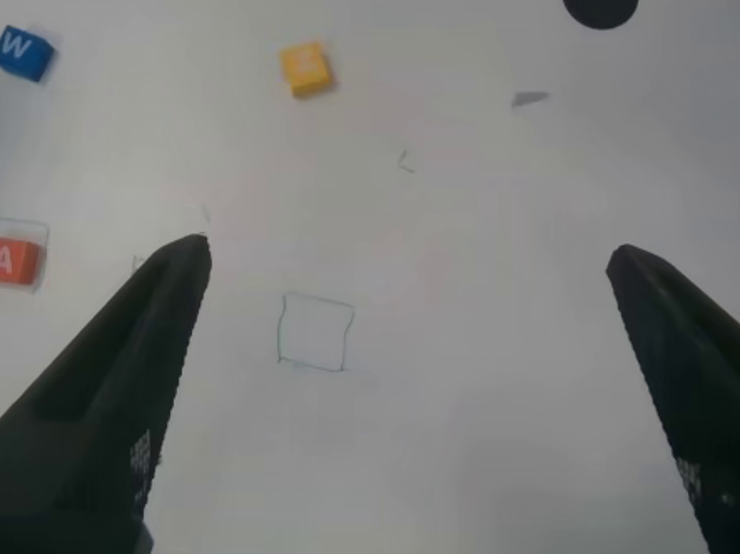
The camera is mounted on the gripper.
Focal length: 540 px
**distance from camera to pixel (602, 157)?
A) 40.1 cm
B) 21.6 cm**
A) 40.1 cm

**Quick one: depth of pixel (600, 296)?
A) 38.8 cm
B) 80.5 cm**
A) 38.8 cm

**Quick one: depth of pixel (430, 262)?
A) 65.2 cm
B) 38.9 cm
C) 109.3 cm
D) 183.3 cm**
B) 38.9 cm

